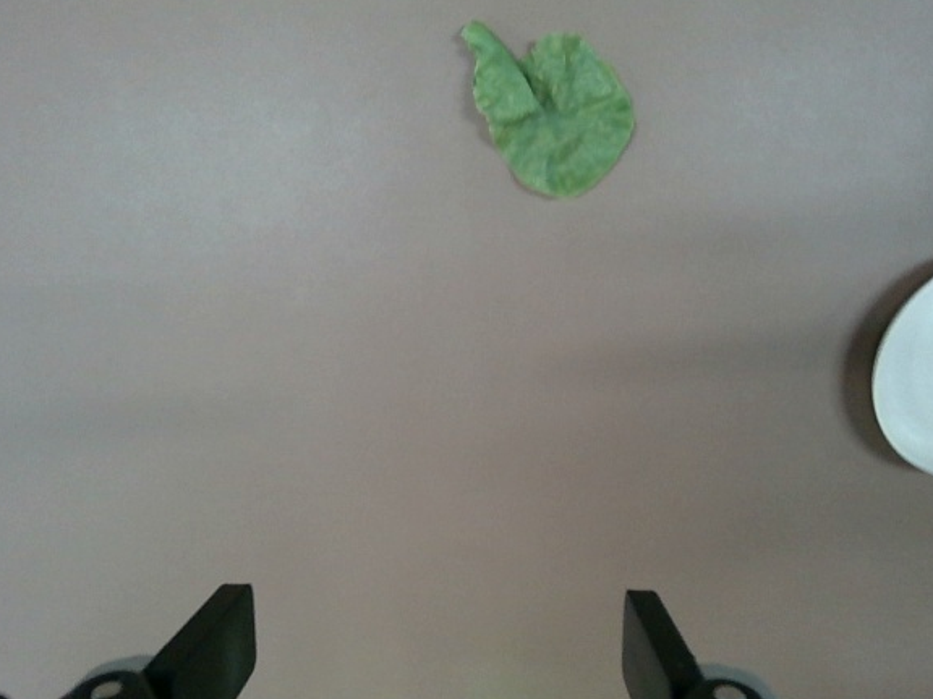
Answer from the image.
[request] How far does the hand need to go straight ahead to be even with the leaf seen at (556, 105) (cm)? A rough figure will do.
[reply] about 34 cm
[request] Shift the hand to face the leaf seen at (556, 105): how much over and up or down (cm)? A rough figure will do.
[reply] right: 7 cm / up: 25 cm
